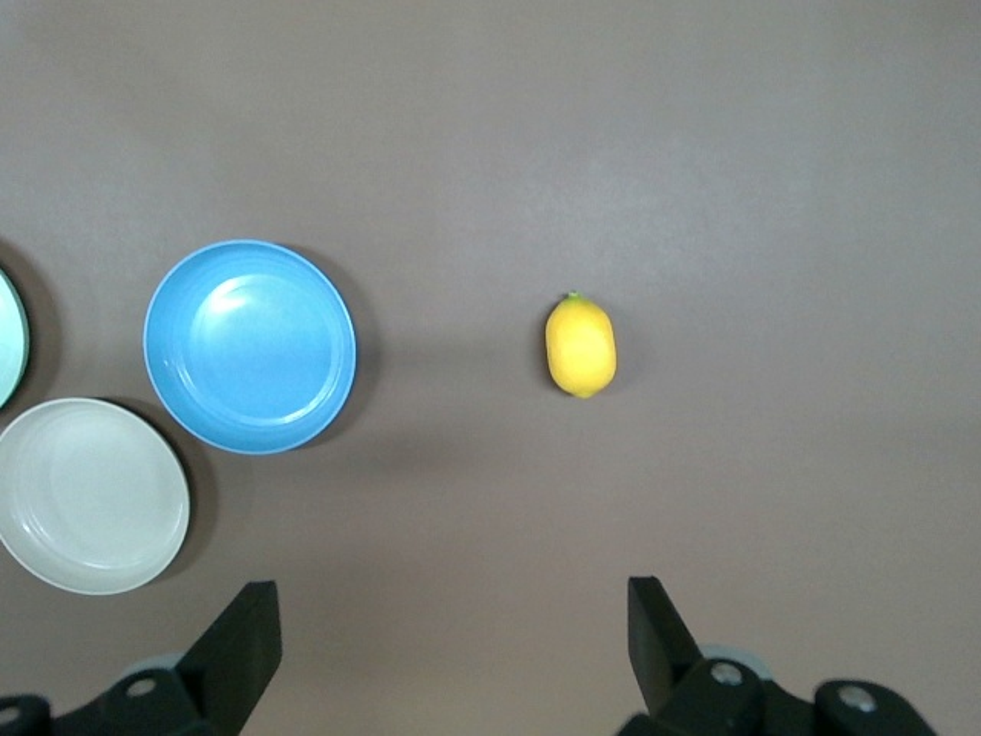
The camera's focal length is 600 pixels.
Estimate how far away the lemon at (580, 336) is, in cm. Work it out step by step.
True size ≈ 8.8 cm
Edge pixels: (580, 295), (580, 396)
Apparent size = 396 - 295 = 101 px
Depth = focal length * true size / apparent size = 600 * 8.8 / 101 = 52.3 cm
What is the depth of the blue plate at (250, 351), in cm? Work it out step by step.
True size ≈ 19.6 cm
Edge pixels: (249, 241), (249, 453)
Apparent size = 453 - 241 = 212 px
Depth = focal length * true size / apparent size = 600 * 19.6 / 212 = 55.5 cm
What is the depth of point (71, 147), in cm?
54.6
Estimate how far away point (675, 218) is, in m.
0.536
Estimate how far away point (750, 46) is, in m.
0.512
